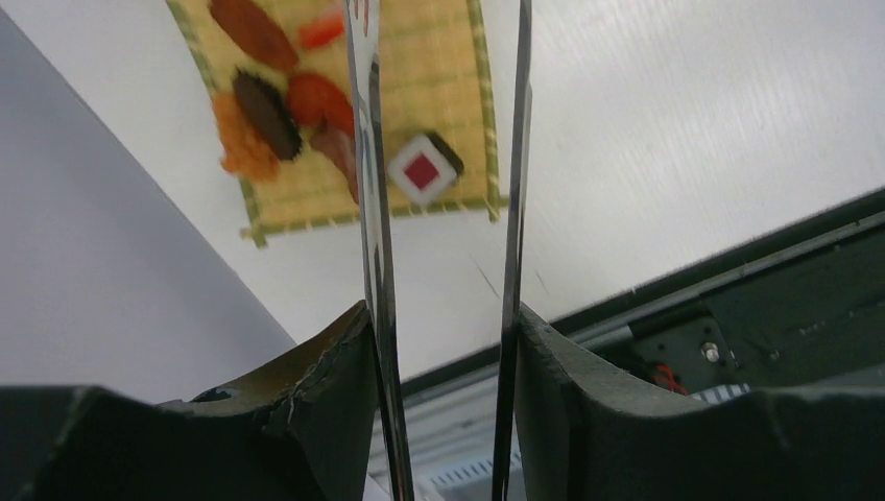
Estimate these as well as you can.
Prompt: If this photo were rotated 90 degrees clockwise, would the food located at x=259, y=98 be below or above the red-centred sushi block located at x=425, y=167?
Response: above

Prompt: From the camera's angle, does the food located at x=259, y=98 head right if it's pushed away from the red-centred sushi block located at x=425, y=167?
Response: no

